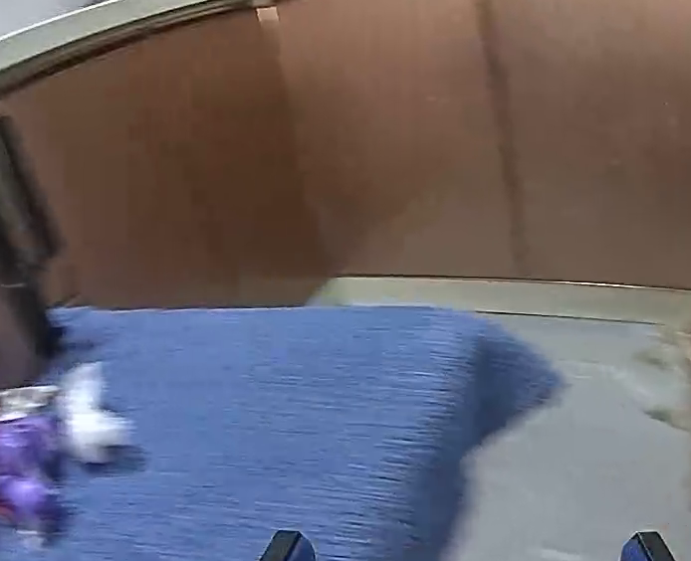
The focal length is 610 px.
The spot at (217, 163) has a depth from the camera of 43.1 in.
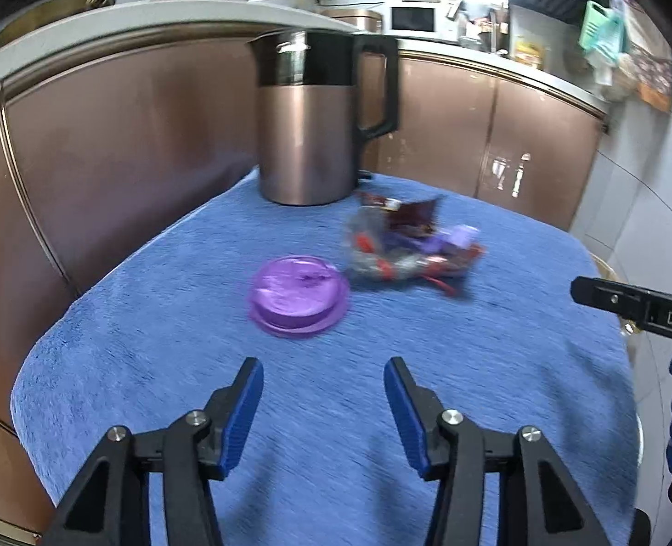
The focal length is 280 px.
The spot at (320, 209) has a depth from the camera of 14.2 in.
